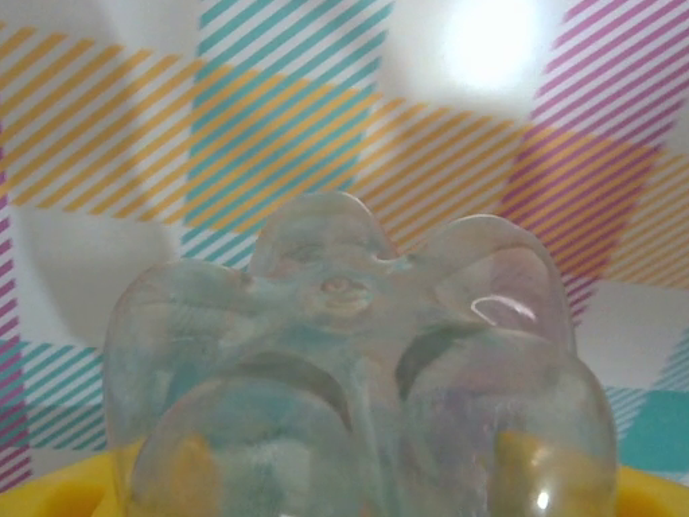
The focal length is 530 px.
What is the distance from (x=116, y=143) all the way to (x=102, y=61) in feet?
0.13

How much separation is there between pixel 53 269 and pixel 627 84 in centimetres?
32.9

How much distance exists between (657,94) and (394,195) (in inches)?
6.09

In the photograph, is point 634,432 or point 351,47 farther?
point 634,432

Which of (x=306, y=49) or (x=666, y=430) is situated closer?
(x=306, y=49)

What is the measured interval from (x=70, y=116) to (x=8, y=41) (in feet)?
0.13

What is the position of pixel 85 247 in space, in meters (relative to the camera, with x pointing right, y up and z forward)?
(-0.141, 0.006, 0.285)

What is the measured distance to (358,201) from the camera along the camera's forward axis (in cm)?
29.7

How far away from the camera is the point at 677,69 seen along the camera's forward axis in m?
0.28

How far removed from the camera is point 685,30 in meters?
0.28

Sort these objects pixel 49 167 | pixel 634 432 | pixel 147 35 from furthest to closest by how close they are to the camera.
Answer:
pixel 634 432
pixel 49 167
pixel 147 35

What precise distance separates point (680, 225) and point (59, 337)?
387 mm

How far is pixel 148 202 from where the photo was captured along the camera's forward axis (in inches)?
10.99

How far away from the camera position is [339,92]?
266mm

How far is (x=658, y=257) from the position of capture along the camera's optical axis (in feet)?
1.12

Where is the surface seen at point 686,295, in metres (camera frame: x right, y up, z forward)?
(0.236, -0.025, 0.360)

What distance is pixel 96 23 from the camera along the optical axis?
0.24 m

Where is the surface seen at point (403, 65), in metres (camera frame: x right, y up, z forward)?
(0.029, 0.096, 0.264)

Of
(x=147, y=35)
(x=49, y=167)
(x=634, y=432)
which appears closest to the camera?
(x=147, y=35)

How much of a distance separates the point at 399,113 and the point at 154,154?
12.7 cm

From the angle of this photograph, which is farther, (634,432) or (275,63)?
(634,432)

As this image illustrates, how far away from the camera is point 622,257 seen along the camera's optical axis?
0.34m

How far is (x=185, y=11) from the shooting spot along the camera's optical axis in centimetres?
24.0
